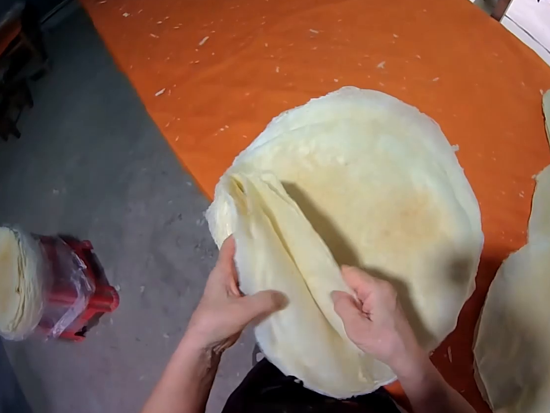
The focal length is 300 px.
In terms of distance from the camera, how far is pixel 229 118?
575mm

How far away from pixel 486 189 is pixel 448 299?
0.287 meters

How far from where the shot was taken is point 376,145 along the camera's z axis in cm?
43.8

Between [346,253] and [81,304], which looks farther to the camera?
[81,304]

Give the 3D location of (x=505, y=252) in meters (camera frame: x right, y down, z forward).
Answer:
(0.447, 0.095, 0.462)

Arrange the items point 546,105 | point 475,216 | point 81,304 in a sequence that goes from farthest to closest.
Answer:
point 81,304 → point 546,105 → point 475,216

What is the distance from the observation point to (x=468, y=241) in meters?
0.381

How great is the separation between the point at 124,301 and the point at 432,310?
1.367 metres

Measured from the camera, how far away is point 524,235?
18.16 inches

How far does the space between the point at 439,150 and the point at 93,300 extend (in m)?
1.557

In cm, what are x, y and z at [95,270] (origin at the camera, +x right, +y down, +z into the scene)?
(-91.1, 32.5, 131.8)

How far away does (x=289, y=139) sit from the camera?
0.442m

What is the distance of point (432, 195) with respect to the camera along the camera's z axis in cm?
41.9

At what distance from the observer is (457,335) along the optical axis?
0.425m

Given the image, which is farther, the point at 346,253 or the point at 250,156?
the point at 250,156

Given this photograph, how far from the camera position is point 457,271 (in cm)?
36.6

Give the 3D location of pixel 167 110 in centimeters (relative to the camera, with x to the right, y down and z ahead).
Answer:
(-23.5, -20.4, 60.5)

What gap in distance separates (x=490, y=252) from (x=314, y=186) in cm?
37.2

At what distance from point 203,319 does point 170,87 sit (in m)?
0.552

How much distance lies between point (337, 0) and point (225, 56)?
359 mm

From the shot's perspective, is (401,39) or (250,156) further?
(401,39)

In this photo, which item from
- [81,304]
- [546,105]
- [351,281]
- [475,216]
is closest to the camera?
[351,281]

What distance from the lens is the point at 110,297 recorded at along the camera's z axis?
1.297 meters
